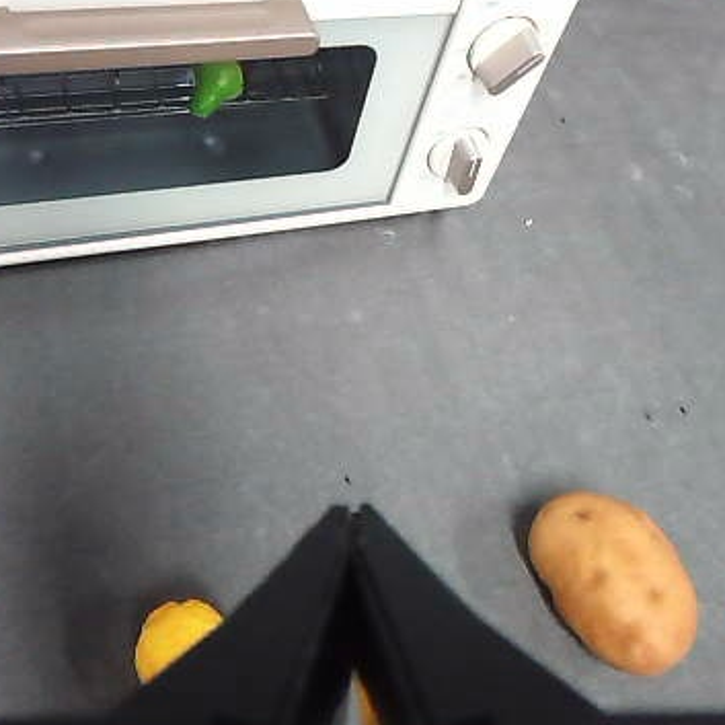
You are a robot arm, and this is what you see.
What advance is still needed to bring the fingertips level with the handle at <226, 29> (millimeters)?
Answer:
294 mm
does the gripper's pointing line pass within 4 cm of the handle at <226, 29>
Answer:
no
